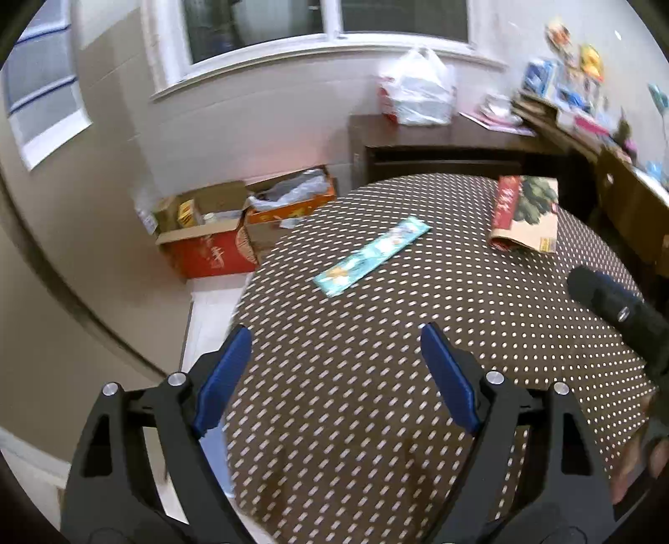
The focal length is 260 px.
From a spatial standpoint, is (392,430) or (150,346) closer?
(392,430)

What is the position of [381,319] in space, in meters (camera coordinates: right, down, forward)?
(0.039, 0.054, 0.220)

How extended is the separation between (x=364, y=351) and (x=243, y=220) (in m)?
0.961

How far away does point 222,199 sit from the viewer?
114.7cm

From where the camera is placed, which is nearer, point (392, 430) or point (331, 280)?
point (392, 430)

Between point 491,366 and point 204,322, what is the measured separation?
45.42 inches

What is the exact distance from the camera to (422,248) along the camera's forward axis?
277 millimetres

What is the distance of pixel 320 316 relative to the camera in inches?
8.96

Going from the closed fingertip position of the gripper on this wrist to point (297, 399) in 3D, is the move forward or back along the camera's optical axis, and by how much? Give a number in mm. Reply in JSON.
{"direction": "forward", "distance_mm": 41}

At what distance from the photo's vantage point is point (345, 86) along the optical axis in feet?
2.866

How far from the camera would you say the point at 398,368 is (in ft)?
0.606

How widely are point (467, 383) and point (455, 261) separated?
214 millimetres

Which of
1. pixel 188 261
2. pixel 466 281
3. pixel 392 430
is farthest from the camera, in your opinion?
pixel 188 261

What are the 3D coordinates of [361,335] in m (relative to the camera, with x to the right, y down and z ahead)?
(0.021, 0.065, 0.209)

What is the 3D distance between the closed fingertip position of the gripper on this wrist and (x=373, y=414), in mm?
89

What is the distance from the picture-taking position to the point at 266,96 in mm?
869

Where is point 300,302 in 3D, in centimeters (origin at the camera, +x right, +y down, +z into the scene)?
(-3.4, 4.2, 24.0)

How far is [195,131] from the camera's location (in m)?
0.918

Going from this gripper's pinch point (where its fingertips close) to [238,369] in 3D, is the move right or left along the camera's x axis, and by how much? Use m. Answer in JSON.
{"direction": "left", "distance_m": 0.040}

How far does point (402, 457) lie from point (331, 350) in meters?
0.104

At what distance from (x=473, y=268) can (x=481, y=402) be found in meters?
0.218

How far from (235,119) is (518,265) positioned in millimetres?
1101

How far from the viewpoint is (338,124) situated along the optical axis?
98.7 centimetres

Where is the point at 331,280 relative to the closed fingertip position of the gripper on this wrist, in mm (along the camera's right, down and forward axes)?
(-5, -12, 124)

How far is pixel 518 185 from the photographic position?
0.971 ft

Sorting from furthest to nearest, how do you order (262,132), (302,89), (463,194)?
(262,132) > (302,89) > (463,194)

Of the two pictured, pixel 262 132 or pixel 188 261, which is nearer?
pixel 262 132
